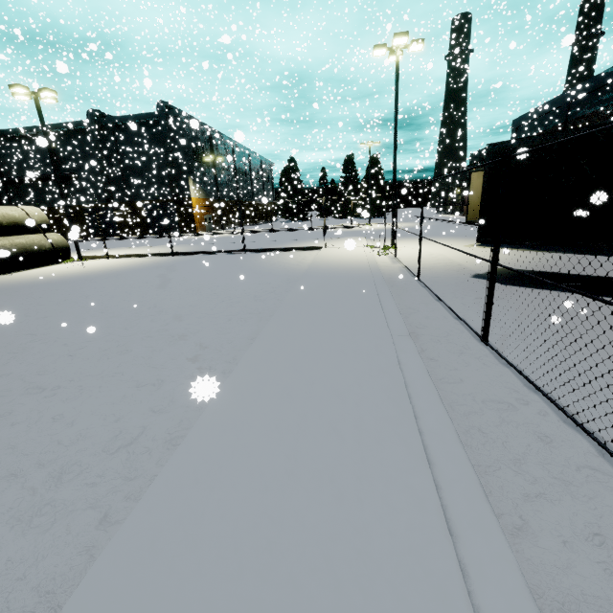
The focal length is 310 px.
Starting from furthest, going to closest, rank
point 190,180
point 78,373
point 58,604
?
point 190,180, point 78,373, point 58,604

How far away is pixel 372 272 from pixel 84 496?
970 centimetres

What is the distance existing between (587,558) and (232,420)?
318 cm

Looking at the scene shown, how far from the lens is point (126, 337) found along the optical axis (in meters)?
6.71

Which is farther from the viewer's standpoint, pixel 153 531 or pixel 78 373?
pixel 78 373

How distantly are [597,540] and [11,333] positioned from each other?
10687 millimetres

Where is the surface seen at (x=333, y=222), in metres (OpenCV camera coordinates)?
(4.90, -15.03, 54.97)

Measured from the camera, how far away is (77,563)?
7.53 feet

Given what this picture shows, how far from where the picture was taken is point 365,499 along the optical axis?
98.4 inches

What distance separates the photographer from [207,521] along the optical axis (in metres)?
2.40

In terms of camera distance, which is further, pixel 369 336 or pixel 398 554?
pixel 369 336

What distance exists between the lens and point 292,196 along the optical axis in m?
76.9

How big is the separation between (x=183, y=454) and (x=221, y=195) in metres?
56.0

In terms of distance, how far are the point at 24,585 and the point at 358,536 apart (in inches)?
94.5

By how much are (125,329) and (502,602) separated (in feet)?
25.3

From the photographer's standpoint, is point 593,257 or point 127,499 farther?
point 593,257

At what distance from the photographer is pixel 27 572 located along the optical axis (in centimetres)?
226

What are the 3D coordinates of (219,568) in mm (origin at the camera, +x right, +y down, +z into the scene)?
(-584, 1766, 2066)

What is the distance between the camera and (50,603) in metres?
2.05

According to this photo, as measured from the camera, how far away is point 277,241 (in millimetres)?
24609

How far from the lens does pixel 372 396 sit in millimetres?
3854

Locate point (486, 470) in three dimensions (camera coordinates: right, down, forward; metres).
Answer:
(1.68, 1.54, 2.87)

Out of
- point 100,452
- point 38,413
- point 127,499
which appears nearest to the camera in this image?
point 127,499
